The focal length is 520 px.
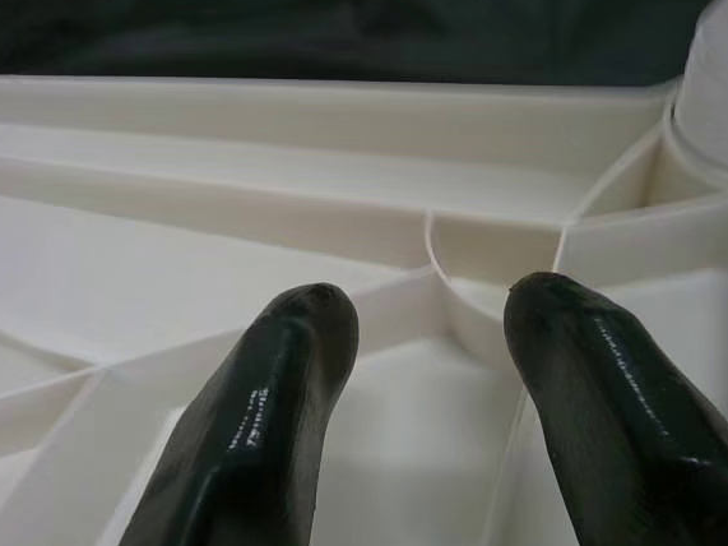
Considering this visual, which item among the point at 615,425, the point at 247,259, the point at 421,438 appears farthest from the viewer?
the point at 247,259

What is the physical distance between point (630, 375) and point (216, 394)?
5.1cm

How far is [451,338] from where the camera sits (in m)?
0.141

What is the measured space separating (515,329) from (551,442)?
2.1 centimetres

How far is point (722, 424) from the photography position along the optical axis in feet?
0.193

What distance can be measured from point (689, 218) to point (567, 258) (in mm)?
30

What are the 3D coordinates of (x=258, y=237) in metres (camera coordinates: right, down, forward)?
(-0.039, -0.013, 0.193)

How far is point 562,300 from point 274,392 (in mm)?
45

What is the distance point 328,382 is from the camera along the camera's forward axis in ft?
0.269

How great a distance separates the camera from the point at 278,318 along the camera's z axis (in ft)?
0.251

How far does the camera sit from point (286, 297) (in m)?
0.085

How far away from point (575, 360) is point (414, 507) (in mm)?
64

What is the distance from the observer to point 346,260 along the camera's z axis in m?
0.176

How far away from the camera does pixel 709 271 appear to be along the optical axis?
13.3 cm

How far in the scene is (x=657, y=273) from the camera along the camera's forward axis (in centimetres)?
13.5

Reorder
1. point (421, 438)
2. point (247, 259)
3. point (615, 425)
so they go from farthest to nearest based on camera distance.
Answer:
point (247, 259)
point (421, 438)
point (615, 425)

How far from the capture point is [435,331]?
0.468 ft

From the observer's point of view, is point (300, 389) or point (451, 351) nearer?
point (300, 389)

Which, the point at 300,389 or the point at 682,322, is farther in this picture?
the point at 682,322

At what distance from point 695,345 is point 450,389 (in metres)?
0.062

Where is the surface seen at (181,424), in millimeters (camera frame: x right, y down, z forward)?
(-22, 19, 65)

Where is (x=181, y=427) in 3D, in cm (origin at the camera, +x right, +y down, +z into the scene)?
(-2.2, 1.9, 6.4)

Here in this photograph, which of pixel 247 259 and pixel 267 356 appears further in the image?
pixel 247 259
